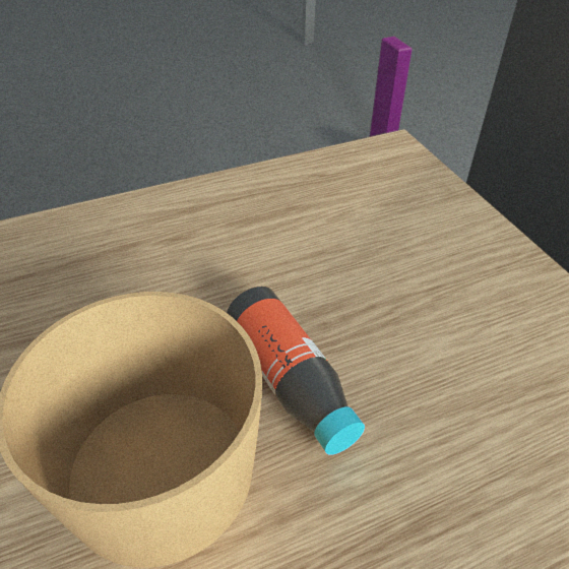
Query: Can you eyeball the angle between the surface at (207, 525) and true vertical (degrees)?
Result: 6
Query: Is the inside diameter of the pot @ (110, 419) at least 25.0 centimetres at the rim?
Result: no
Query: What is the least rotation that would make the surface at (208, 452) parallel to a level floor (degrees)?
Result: 0
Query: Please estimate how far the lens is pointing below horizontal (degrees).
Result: 45
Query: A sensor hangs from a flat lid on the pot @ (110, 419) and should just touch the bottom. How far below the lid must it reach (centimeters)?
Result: 9.3
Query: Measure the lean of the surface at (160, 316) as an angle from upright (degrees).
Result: 4
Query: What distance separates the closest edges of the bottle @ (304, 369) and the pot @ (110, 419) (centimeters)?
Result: 2.4
